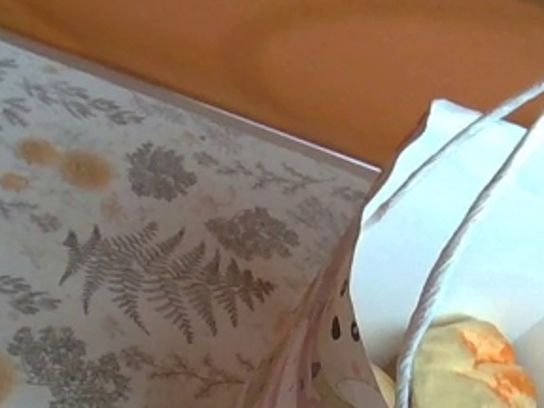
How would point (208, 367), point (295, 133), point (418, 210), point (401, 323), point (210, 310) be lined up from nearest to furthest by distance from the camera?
point (418, 210), point (401, 323), point (208, 367), point (210, 310), point (295, 133)

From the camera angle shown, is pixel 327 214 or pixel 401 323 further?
pixel 327 214

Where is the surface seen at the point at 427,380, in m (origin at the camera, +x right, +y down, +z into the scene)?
(0.068, 0.078, 0.328)

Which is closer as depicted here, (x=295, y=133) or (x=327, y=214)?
(x=327, y=214)

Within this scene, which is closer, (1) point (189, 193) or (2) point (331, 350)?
(2) point (331, 350)

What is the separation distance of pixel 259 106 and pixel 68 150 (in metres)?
0.20

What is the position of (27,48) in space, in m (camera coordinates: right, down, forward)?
(-0.217, -0.139, 0.646)

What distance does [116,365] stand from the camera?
0.45m

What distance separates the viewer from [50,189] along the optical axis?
531mm

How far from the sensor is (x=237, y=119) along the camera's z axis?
671 mm

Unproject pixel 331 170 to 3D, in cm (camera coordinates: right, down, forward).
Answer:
(5.0, -2.8, 65.8)

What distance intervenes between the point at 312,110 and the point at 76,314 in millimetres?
312

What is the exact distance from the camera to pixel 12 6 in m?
0.65

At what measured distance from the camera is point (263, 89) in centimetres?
67.8

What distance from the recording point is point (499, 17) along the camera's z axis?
24.01 inches

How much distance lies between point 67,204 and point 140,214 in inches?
2.16

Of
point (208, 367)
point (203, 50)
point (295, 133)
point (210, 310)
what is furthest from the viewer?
point (295, 133)

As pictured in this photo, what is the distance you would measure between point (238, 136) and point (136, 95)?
0.312 ft

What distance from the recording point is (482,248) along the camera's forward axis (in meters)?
0.32

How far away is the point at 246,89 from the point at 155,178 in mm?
148

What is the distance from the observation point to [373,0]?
0.61m

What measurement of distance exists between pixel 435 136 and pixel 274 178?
36.5 centimetres

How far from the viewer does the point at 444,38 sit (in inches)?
24.68
